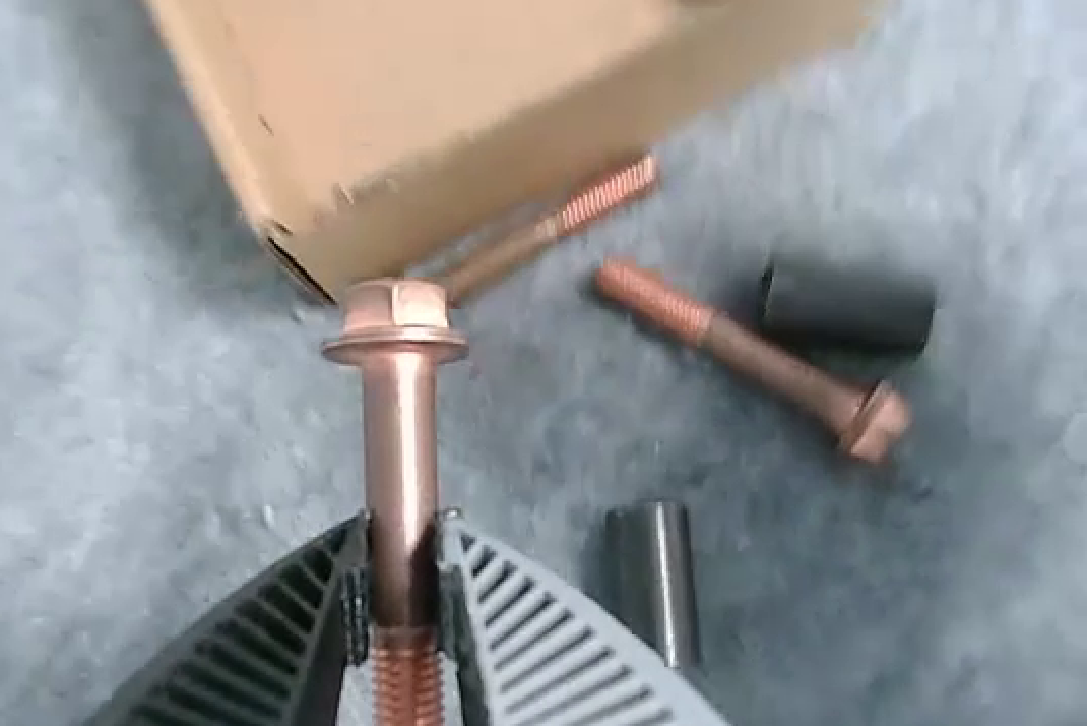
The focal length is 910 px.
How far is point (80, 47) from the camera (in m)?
0.279
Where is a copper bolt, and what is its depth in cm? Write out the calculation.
Pixel: (868, 417)
Edges: (624, 260), (896, 438)
Size in pixels = √((896 − 624)² + (438 − 260)²) = 325 px
True size ≈ 7.3 cm
Distance = focal length × true size ÷ size in pixels = 910 × 7.3 ÷ 325 = 20.4 cm
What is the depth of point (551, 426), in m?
0.225
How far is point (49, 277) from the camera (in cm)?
26.4
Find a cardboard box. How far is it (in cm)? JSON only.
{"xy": [399, 80], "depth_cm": 25.1}
